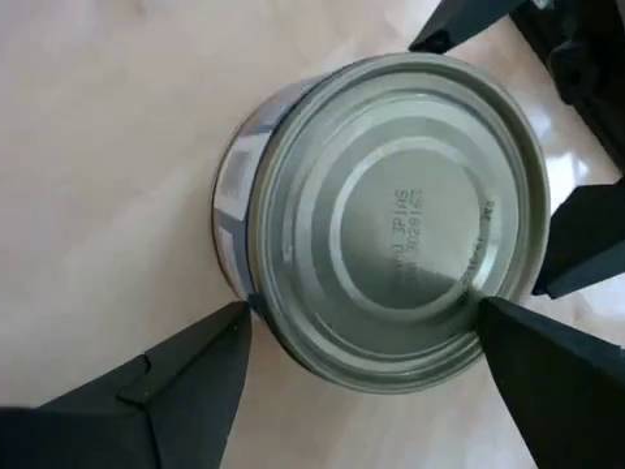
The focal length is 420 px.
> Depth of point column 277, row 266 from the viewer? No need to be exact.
It's about 95 millimeters away.
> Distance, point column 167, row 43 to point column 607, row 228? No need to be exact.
Roughly 159 millimeters.
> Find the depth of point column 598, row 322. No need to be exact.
Around 270 millimeters.
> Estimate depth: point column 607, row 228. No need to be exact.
That's 129 millimeters.
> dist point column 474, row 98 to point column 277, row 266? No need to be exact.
roughly 64 millimeters
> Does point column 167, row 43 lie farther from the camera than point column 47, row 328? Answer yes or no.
yes
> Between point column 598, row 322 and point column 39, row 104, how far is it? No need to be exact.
Roughly 319 millimeters in a straight line.
